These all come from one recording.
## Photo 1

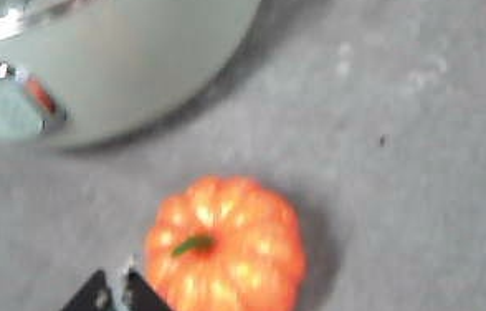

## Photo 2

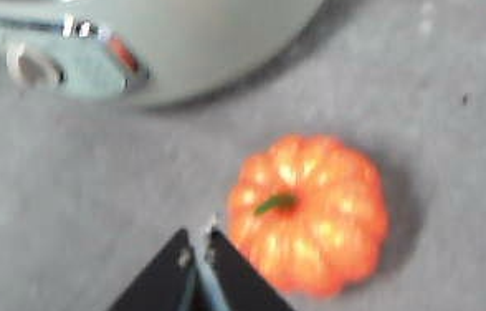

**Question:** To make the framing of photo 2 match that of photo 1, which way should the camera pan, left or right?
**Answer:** right

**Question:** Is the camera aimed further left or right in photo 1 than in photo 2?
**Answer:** right

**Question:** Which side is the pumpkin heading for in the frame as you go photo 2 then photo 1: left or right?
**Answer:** left

